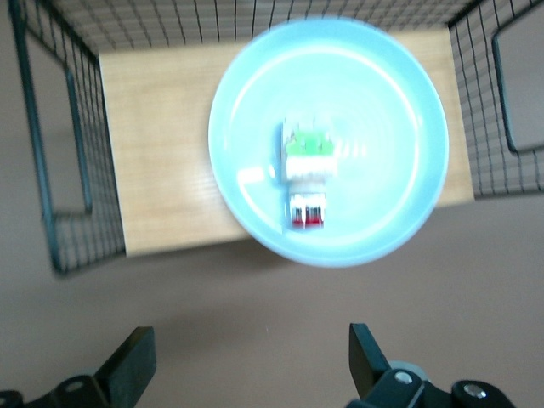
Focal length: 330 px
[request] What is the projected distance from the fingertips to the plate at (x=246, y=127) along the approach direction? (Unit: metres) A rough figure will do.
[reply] About 0.10 m.
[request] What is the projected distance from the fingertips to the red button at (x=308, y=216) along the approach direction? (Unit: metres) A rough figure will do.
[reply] About 0.07 m.
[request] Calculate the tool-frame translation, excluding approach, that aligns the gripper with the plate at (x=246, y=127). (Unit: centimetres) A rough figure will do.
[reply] Left 1 cm; up 11 cm.
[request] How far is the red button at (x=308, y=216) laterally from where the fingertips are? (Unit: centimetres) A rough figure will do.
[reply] Right 3 cm.
